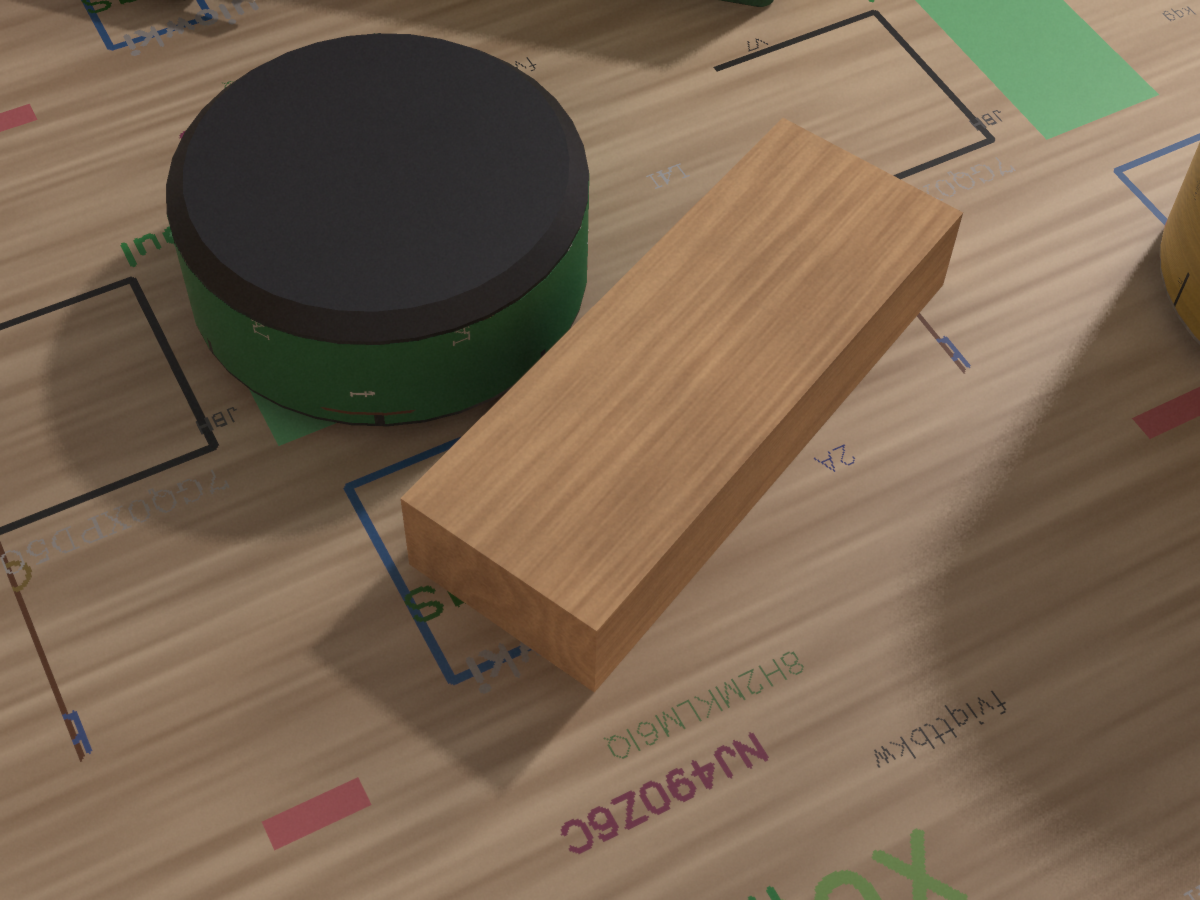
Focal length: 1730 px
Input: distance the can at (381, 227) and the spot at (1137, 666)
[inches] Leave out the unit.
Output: 6.5
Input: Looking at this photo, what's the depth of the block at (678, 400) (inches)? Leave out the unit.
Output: 13.0
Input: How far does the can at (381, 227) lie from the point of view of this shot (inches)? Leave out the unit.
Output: 13.3
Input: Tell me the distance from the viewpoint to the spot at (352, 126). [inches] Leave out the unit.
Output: 13.9
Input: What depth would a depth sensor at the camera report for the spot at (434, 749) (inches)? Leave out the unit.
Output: 12.3
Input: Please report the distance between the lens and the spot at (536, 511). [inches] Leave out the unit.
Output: 12.4
